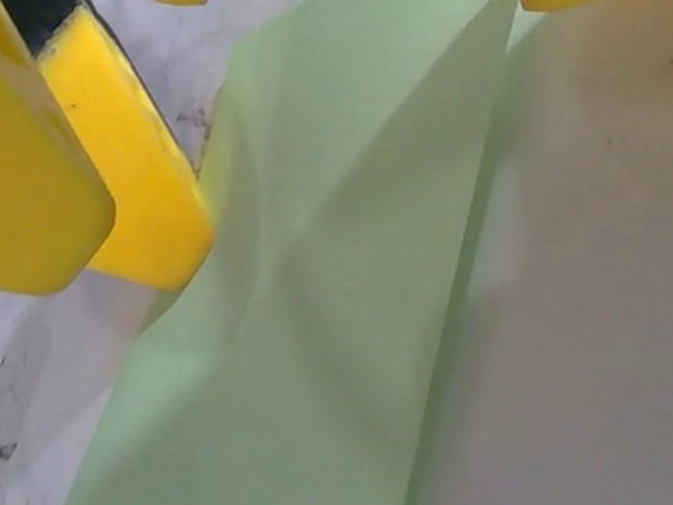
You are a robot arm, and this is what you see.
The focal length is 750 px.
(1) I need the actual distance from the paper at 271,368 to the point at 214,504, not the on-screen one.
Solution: 0.023 m
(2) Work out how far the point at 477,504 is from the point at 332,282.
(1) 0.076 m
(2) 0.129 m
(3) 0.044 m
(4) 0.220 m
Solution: (3) 0.044 m
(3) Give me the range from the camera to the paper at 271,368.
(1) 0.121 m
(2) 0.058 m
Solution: (1) 0.121 m
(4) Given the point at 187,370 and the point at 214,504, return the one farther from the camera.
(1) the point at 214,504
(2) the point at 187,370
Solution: (2) the point at 187,370
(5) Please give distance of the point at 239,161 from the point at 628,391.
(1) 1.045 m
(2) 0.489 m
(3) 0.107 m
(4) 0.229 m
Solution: (3) 0.107 m
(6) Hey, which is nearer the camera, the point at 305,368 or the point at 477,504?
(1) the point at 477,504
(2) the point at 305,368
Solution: (1) the point at 477,504
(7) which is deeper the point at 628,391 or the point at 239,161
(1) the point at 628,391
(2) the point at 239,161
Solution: (2) the point at 239,161
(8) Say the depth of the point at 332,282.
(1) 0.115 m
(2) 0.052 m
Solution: (1) 0.115 m
